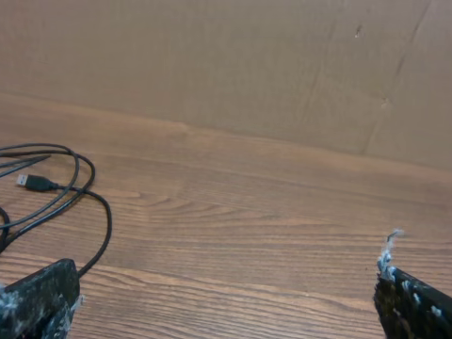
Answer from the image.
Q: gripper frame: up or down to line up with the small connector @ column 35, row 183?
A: down
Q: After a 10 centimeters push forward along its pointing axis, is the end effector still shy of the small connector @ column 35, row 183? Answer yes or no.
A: yes
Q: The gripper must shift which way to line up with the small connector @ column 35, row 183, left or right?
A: left
